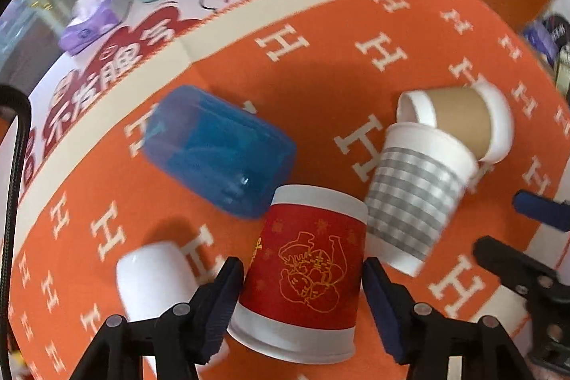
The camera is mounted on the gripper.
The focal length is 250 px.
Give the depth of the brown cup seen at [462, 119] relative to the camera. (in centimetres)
roughly 15.0 centimetres
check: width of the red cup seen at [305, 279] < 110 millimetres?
yes
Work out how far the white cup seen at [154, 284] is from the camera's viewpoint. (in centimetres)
roughly 13.8 centimetres
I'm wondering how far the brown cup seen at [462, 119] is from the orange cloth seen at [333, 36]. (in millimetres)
roughly 172 millimetres
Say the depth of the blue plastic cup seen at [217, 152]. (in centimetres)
roughly 15.2 centimetres
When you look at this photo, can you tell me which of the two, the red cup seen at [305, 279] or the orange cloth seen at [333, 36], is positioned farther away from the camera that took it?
the orange cloth
